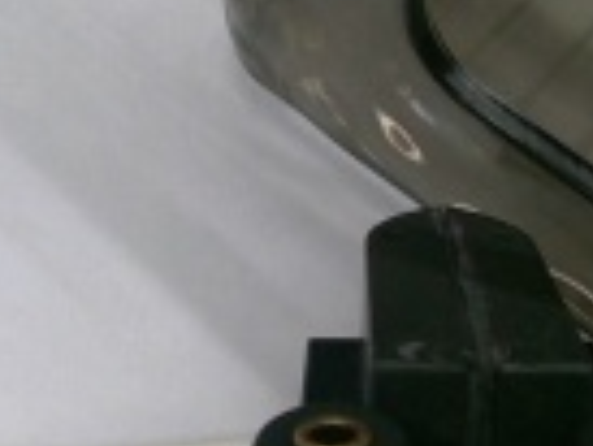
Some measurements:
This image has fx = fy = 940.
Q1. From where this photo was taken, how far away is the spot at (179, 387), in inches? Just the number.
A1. 4.5

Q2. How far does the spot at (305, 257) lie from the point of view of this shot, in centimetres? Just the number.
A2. 12.0

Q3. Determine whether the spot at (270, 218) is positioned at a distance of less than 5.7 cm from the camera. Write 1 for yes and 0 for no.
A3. 0

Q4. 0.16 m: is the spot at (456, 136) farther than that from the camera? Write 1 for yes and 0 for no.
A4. 0

